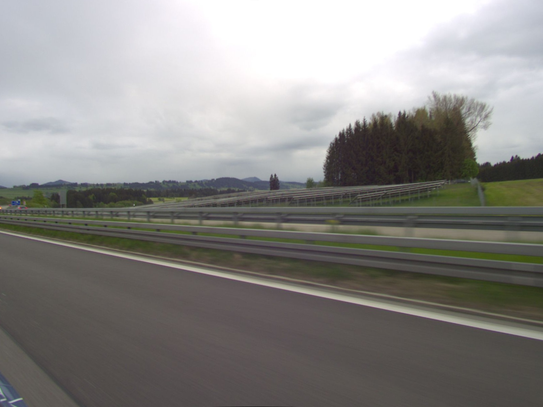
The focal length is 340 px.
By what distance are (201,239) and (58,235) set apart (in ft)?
34.8

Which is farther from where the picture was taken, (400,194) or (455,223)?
(400,194)

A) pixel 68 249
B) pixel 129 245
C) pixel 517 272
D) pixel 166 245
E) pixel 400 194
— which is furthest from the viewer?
pixel 400 194

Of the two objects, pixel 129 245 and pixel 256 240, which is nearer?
pixel 256 240

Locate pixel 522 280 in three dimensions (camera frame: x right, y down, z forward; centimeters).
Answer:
(343, 103, 479)

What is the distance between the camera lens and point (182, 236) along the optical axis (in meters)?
9.59

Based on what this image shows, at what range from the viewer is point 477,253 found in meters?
6.09

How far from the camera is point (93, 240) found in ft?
43.3

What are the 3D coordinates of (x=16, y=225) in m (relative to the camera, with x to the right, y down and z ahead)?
(-17.54, 1.46, 22.52)

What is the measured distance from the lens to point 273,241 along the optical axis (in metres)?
8.73

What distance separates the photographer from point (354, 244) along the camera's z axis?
7294 millimetres

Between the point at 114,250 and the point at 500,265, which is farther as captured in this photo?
the point at 114,250

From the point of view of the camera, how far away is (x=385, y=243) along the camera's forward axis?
6202mm

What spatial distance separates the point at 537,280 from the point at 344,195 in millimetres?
60008

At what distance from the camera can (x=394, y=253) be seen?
5.84 m

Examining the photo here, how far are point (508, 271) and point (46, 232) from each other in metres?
19.0

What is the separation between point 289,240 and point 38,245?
11387mm

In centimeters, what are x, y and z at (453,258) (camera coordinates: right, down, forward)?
(279, 82, 532)

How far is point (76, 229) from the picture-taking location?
49.0 ft

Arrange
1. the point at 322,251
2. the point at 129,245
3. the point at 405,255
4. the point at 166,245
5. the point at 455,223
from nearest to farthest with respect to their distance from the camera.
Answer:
1. the point at 405,255
2. the point at 322,251
3. the point at 455,223
4. the point at 166,245
5. the point at 129,245

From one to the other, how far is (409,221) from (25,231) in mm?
21104

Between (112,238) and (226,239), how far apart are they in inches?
247

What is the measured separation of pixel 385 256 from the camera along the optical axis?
602cm
